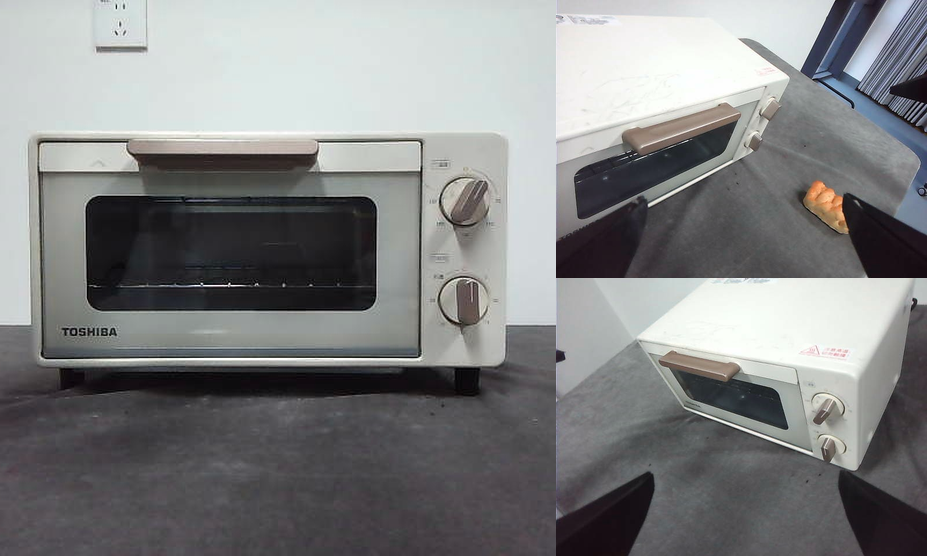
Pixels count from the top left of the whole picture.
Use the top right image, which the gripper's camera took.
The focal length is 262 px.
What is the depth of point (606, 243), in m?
0.09
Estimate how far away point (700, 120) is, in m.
0.28
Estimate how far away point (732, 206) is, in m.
0.45
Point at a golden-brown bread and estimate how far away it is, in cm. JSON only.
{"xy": [825, 205], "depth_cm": 47.5}
